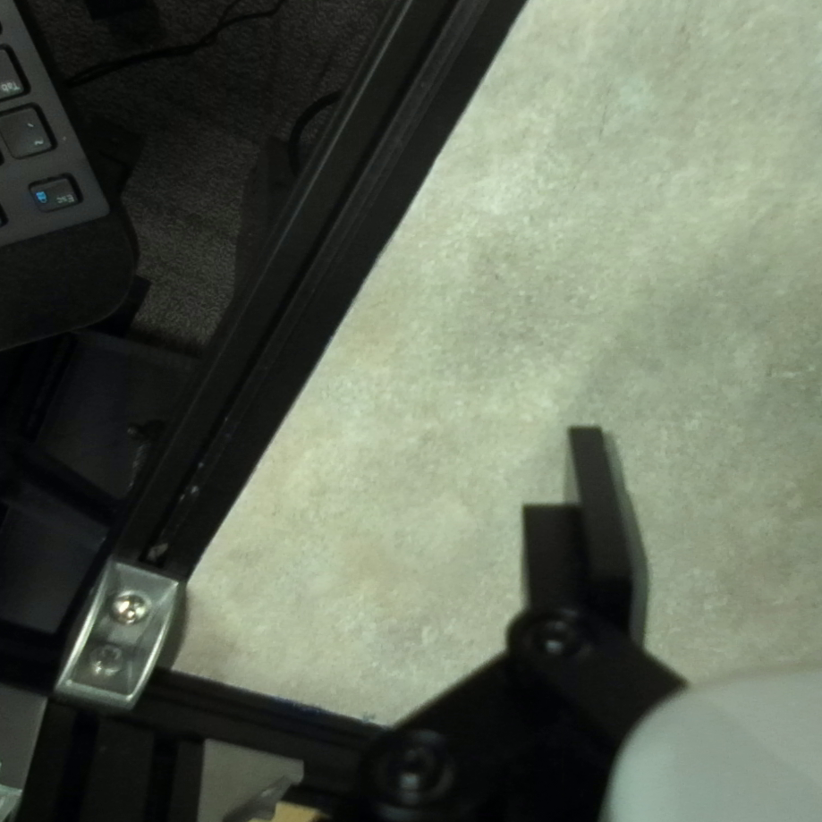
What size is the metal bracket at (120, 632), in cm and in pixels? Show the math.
Physical size ≈ 3.5 cm
Edges: (93, 705), (145, 568)
Apparent size = √((145 - 93)² + (705 - 568)²) = 147 px
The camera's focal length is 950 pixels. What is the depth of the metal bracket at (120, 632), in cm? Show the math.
Distance = focal length · physical size / apparent size = 950 · 3.5 / 147 = 22.6 cm
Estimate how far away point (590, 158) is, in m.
0.202
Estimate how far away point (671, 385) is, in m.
0.237
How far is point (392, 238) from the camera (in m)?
0.203
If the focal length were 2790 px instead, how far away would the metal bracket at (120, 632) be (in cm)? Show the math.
Distance = focal length · physical size / apparent size = 2790 · 3.5 / 147 = 66.4 cm
